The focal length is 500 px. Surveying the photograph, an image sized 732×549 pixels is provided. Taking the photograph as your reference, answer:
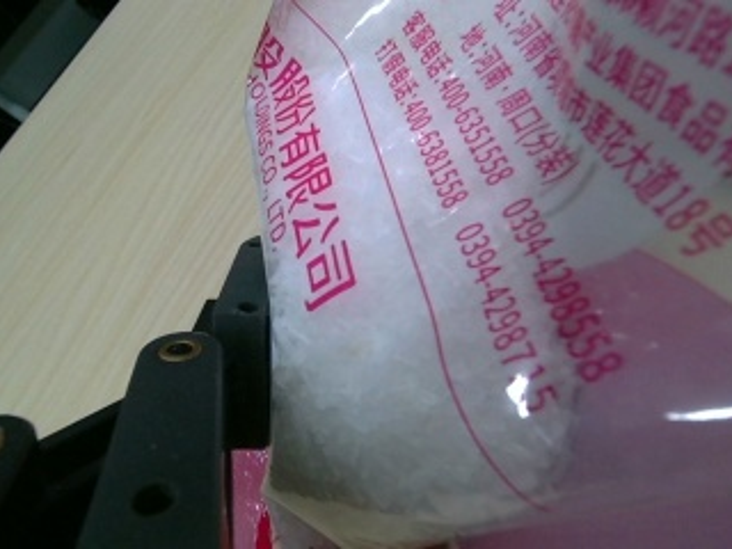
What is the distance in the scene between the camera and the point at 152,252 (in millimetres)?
251

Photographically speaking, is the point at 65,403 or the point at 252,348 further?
the point at 65,403

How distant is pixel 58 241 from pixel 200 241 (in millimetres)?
124

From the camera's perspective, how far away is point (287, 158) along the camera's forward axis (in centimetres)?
9.6

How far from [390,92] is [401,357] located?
0.05 m

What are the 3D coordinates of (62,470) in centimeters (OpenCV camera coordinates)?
(-3.9, 2.5, 6.2)

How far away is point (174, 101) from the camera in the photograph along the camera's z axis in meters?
0.31

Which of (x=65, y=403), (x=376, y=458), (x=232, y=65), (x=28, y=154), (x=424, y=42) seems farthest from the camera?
(x=28, y=154)

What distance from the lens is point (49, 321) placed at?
0.869 feet

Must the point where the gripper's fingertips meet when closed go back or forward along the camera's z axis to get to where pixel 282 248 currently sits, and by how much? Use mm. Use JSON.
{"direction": "back", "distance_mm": 25}

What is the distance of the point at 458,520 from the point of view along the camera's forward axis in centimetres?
6.9

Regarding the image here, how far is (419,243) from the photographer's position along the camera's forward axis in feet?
0.26

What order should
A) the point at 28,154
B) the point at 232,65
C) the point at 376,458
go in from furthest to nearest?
the point at 28,154
the point at 232,65
the point at 376,458

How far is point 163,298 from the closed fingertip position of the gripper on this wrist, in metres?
0.15

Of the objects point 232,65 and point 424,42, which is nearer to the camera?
point 424,42

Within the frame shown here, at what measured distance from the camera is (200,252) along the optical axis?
23.5 centimetres

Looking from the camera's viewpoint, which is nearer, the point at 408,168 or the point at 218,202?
the point at 408,168

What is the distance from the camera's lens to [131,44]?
0.37 meters

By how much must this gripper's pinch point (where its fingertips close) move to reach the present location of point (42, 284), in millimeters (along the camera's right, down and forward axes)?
(-196, -1, 169)

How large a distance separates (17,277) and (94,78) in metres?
0.17

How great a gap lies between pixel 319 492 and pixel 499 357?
34 mm

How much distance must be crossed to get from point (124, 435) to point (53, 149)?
38.0 cm

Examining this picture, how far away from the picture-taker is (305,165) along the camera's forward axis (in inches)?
3.67

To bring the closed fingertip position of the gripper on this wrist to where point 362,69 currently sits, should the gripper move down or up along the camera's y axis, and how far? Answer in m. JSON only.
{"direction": "up", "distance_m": 0.047}

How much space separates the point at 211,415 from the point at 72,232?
28.8cm

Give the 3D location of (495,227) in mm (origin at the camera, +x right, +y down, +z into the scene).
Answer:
(19, -7, 74)

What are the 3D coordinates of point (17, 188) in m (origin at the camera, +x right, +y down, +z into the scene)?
(-0.261, -0.064, 0.353)
